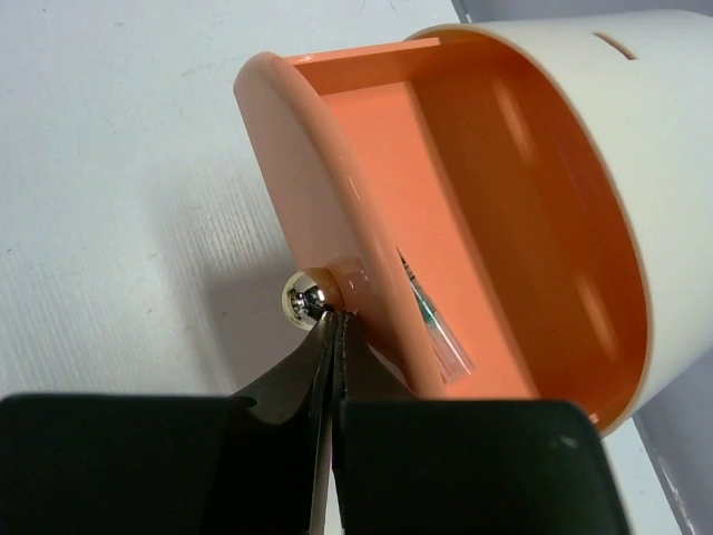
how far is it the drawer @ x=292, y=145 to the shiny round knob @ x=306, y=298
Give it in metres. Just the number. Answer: 0.051
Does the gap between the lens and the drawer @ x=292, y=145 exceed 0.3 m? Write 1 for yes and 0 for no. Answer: 0
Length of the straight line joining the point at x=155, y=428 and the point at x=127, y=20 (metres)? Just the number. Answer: 0.436
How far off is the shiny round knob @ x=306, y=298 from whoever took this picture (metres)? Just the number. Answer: 0.150
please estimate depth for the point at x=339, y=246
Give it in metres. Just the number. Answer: 0.139
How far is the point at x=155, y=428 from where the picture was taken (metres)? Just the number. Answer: 0.032
